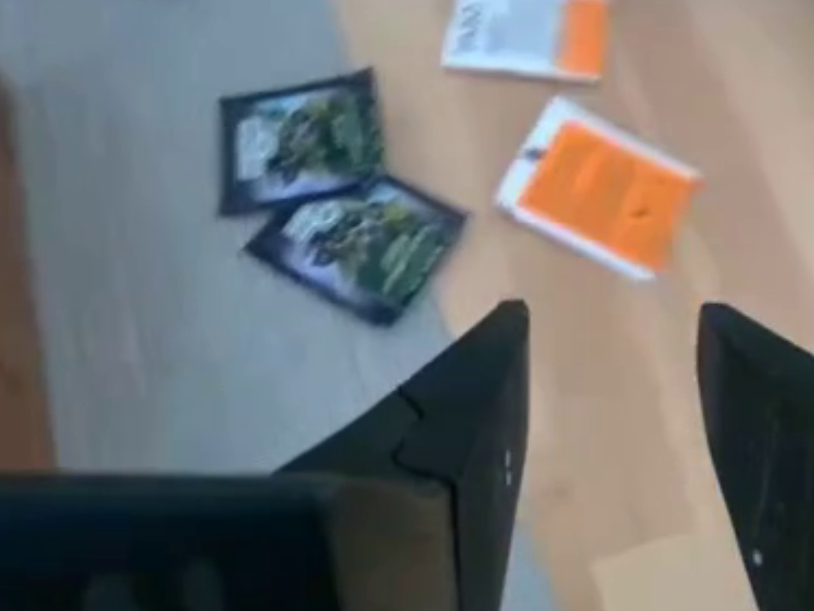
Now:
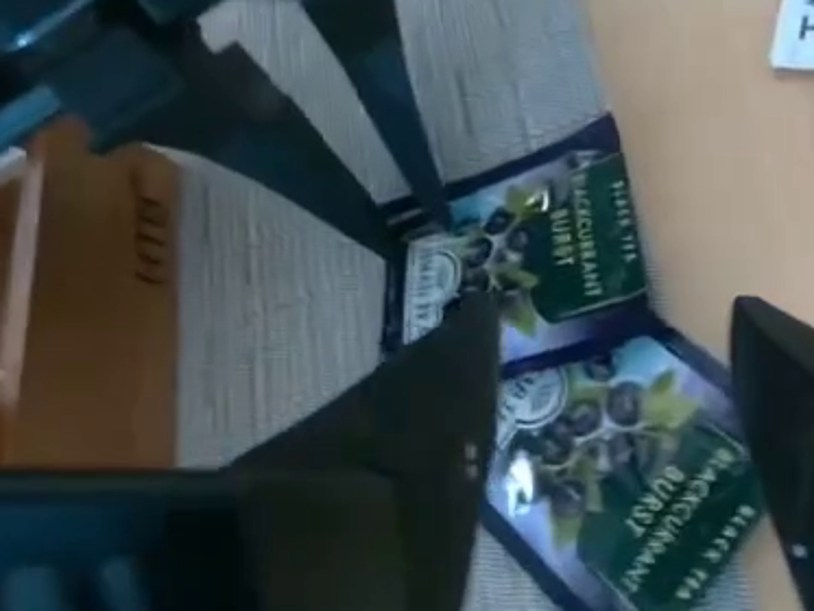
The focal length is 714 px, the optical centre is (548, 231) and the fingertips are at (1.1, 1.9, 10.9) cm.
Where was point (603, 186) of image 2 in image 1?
[364, 107]
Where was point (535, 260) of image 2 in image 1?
[325, 142]
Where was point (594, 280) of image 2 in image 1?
[359, 155]
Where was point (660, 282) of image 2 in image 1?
[390, 159]
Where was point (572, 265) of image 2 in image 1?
[347, 147]
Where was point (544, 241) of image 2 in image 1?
[330, 132]
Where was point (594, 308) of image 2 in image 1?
[358, 169]
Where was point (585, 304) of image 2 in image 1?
[353, 167]
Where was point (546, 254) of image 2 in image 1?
[331, 140]
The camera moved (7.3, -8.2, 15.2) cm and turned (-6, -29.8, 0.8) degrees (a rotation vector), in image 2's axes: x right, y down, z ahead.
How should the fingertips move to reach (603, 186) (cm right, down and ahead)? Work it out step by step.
Same point in image 1: (364, 107)
Lens distortion: small
Without the rotation = (364, 107) rotated by (6, 29.8, -0.8) degrees = (742, 26)
Disparity in y = 26 − 186 = -160 px
Pixels from centre = 26 − 231 = -205 px
Depth = (focal length × move down − pixels from centre × move ahead) / disparity = (714 × (-8.2) − (-205) × 15.2) / (-160) = (-5854.8 − (-3116)) / (-160) = -2738.8 / (-160) = 17.1 cm
Right of the camera = (x − centre x) × depth / focal length = (603 − 548) × 17.1 / 714 = 1.3 cm
Down from the camera = (y − centre y) × depth / focal length = (186 − 231) × 17.1 / 714 = -1.1 cm
From the fingertips = (right, down, depth) − fingertips = (1.3, -1.1, 17.1) − (1.1, 1.9, 10.9) = (0.2, -3.0, 6.2) cm
Would closing now pinch that exact spot? no
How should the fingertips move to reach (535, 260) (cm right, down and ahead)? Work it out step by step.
Same point in image 1: (325, 142)
Lens distortion: small
Without the rotation = (325, 142) rotated by (6, 29.8, -0.8) degrees = (704, 67)
Disparity in y = 67 − 260 = -193 px
Pixels from centre = 67 − 231 = -164 px
Depth = (focal length × move down − pixels from centre × move ahead) / disparity = (714 × (-8.2) − (-164) × 15.2) / (-193) = (-5854.8 − (-2492.8)) / (-193) = -3362 / (-193) = 17.4 cm
Right of the camera = (x − centre x) × depth / focal length = (535 − 548) × 17.4 / 714 = -0.3 cm
Down from the camera = (y − centre y) × depth / focal length = (260 − 231) × 17.4 / 714 = 0.7 cm
From the fingertips = (right, down, depth) − fingertips = (-0.3, 0.7, 17.4) − (1.1, 1.9, 10.9) = (-1.4, -1.2, 6.5) cm
Would closing now pinch that exact spot? no
